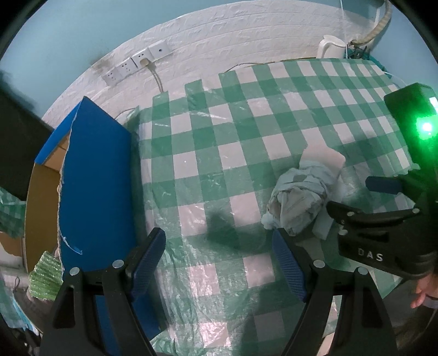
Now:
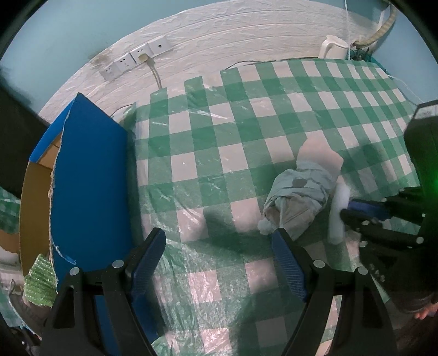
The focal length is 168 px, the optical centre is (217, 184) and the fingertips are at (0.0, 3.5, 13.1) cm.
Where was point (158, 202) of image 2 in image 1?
[161, 199]
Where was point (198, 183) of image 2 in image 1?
[198, 179]
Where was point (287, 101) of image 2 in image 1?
[283, 101]
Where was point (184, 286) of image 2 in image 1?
[184, 279]
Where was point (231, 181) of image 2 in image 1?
[230, 177]
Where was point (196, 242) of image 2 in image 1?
[196, 237]
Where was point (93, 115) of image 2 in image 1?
[98, 117]
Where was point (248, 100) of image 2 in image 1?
[245, 101]
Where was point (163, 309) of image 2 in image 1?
[164, 302]
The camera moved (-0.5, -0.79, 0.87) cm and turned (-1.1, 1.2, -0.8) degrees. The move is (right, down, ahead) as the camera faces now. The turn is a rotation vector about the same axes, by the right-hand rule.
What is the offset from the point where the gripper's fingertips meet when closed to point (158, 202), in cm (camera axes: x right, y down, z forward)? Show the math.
In image 1: (161, 199)
Lens distortion: small
Without the rotation = (161, 199) rotated by (1.1, -1.2, 0.8) degrees = (157, 195)
Parallax in y = 195 − 202 = -7 px, too small to triangulate
Depth ≈ 17.8 cm
Right of the camera ≈ -6.6 cm
Down from the camera ≈ 2.0 cm
From the fingertips = (right, down, depth) − fingertips = (-6.6, 2.0, 17.8) − (0.0, 3.5, 13.1) = (-6.6, -1.5, 4.7) cm
Between the fingers? no
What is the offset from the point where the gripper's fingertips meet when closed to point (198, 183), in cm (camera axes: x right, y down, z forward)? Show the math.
In image 1: (198, 179)
Lens distortion: small
Without the rotation = (198, 179) rotated by (1.1, -1.2, 0.8) degrees = (195, 175)
Parallax in y = 175 − 183 = -8 px, too small to triangulate
Depth ≈ 18.7 cm
Right of the camera = (x − centre x) × depth ÷ focal length = (198 − 217) × 18.7 ÷ 168 = -2.1 cm
Down from the camera = (y − centre y) × depth ÷ focal length = (183 − 184) × 18.7 ÷ 168 = -0.1 cm
From the fingertips = (right, down, depth) − fingertips = (-2.1, -0.1, 18.7) − (0.0, 3.5, 13.1) = (-2.1, -3.6, 5.6) cm
Between the fingers? no
